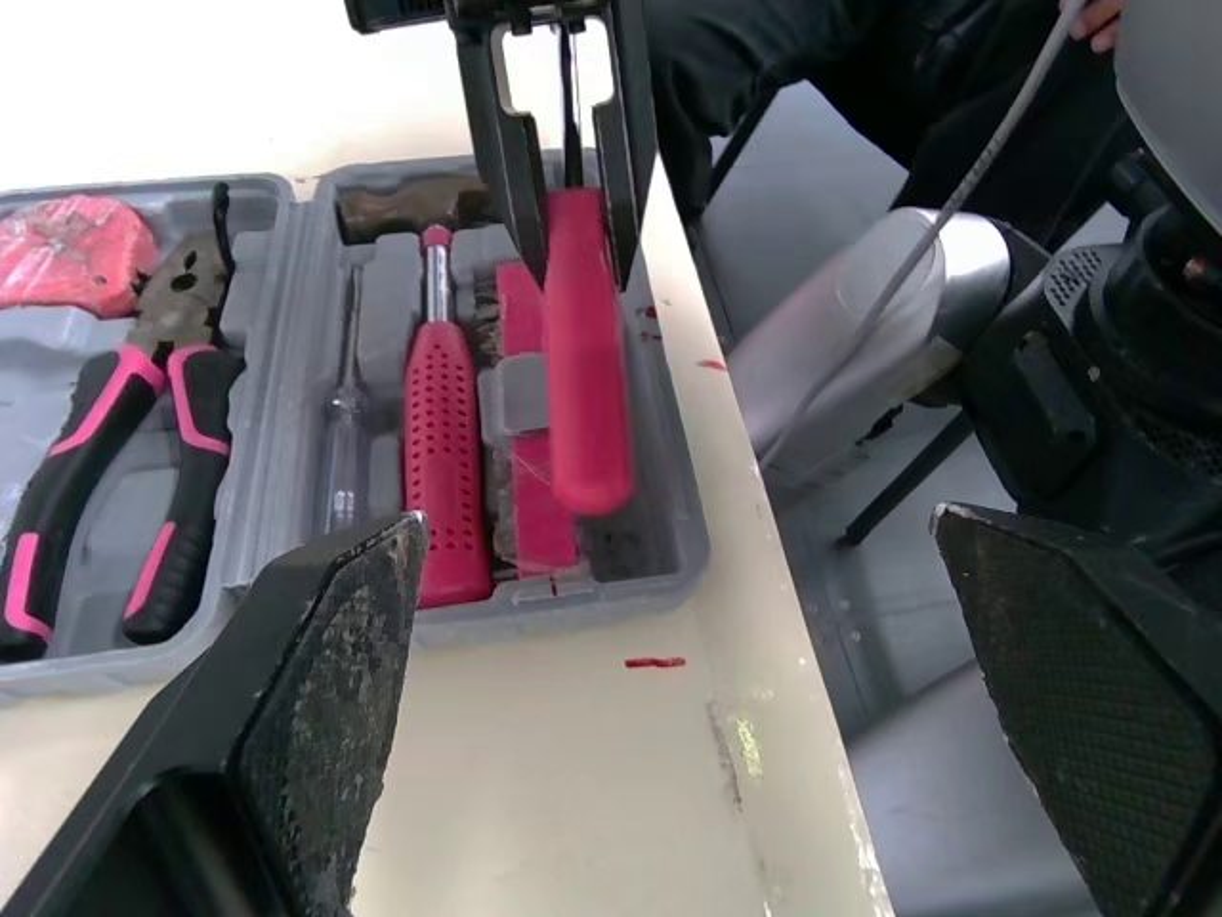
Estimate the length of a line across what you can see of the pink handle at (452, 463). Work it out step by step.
Real size ≈ 2.0 cm
Edges: (406, 467), (478, 461)
Apparent size = √((478 - 406)² + (467 - 461)²) = 72 px
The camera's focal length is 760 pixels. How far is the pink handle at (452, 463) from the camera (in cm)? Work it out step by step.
Depth = focal length × real size / apparent size = 760 × 2.0 / 72 = 21.1 cm
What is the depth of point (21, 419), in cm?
22.5
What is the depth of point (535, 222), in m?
0.209
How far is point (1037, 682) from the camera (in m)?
0.079
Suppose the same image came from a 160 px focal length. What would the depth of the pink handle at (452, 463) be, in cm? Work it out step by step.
Depth = focal length × real size / apparent size = 160 × 2.0 / 72 = 4.4 cm
